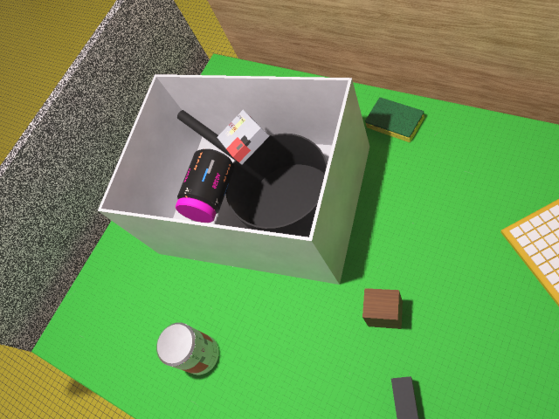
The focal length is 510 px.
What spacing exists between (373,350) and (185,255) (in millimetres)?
418

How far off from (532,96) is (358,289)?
1.750ft

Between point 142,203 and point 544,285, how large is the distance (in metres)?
0.739

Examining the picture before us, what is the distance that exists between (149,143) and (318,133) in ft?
1.115

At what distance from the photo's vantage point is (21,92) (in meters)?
2.545

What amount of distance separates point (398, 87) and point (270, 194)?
1.378ft

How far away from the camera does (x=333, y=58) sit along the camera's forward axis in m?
1.223

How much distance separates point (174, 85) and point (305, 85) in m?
0.281

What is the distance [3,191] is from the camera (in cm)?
96.3

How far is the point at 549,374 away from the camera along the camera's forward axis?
2.577ft

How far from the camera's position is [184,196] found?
2.935ft

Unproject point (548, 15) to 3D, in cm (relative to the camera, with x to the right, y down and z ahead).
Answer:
(44.5, -32.2, 84.3)

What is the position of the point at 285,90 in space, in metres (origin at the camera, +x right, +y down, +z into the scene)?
(0.010, -0.219, 0.938)

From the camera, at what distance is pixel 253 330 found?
0.957m

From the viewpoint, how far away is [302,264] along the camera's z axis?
2.894 ft

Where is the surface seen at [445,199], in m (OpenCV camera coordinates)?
(0.312, -0.019, 0.956)

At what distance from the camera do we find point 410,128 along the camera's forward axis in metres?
1.014

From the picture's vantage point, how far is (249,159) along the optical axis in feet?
3.341

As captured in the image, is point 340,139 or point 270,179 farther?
point 270,179
